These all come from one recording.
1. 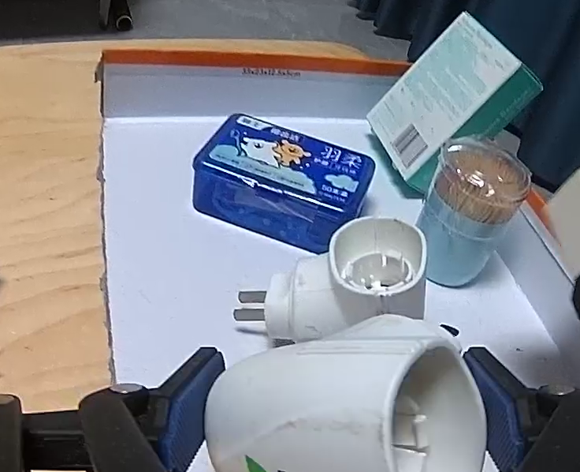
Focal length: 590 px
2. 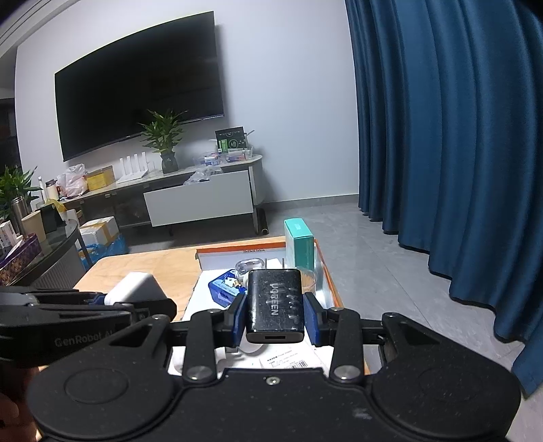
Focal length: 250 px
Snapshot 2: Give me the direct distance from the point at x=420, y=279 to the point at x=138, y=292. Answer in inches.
42.1
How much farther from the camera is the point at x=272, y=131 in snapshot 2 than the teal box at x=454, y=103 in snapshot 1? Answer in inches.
48.3
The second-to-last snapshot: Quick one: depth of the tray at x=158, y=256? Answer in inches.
11.1
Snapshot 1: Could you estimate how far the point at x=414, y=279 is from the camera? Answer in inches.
8.6
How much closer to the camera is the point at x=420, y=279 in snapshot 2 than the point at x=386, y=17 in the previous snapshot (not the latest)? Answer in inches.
20.4
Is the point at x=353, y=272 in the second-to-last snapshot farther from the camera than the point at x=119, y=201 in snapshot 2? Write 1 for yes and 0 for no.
0
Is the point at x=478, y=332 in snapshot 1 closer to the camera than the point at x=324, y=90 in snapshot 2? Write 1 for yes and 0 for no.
1
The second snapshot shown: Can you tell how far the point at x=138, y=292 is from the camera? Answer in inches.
5.9
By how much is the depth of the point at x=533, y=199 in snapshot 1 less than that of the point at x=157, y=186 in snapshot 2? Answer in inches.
38.9
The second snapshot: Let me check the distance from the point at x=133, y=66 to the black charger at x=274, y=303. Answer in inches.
72.9
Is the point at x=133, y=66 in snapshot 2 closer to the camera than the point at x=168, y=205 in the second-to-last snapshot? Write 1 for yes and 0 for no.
0
